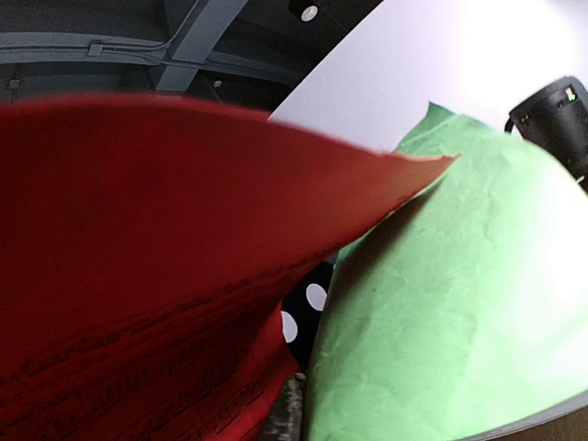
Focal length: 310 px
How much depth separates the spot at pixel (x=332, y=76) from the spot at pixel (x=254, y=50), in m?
1.84
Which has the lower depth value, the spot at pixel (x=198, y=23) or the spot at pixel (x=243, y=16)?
spot at pixel (x=198, y=23)
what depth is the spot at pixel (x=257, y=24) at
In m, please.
2.26
